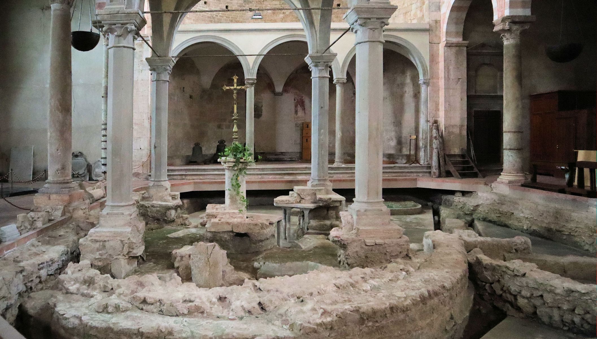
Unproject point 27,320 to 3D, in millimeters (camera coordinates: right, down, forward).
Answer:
(-2834, 1583, 4113)

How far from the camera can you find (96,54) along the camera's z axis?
1360 centimetres

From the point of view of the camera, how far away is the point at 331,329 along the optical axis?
11.3ft

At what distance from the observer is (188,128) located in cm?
1731

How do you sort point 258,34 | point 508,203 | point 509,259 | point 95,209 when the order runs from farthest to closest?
point 258,34 > point 508,203 > point 95,209 > point 509,259

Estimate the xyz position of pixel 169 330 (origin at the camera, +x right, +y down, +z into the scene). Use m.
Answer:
(-1.07, 1.34, 3.27)

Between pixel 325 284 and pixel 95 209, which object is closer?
pixel 325 284

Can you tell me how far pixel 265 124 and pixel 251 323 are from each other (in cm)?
1596

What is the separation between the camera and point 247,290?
4027 millimetres

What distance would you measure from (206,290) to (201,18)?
51.0 ft

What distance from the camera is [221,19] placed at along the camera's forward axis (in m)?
18.0

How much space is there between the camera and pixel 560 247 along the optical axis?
7.08m

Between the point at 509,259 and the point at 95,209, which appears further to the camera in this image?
the point at 95,209

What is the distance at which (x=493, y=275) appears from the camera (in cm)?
541

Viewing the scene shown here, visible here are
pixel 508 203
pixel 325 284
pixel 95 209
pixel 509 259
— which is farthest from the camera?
pixel 508 203

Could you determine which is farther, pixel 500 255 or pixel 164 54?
pixel 164 54

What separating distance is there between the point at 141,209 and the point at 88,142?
634 cm

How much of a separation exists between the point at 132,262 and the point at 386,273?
3.60 metres

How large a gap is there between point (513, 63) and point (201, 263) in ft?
30.1

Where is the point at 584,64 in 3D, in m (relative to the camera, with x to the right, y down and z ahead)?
(9.78, -3.57, 13.41)

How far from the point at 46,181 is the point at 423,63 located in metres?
12.4

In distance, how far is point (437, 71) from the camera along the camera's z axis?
47.4 ft

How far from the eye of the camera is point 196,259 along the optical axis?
489 centimetres
